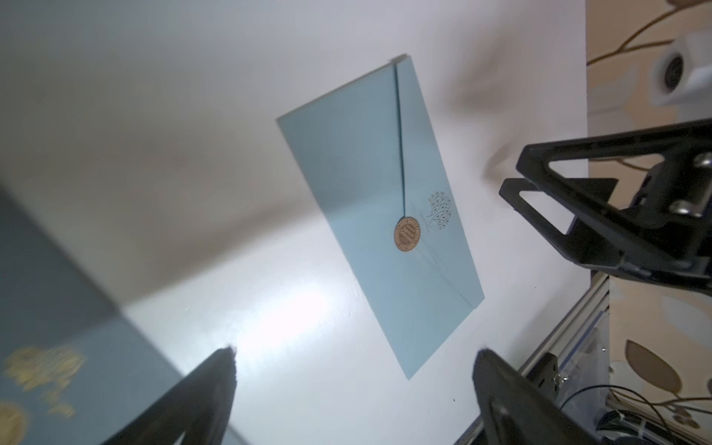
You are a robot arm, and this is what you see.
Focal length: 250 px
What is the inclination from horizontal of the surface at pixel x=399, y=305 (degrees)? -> Approximately 0°.
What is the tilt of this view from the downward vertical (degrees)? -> Approximately 30°.
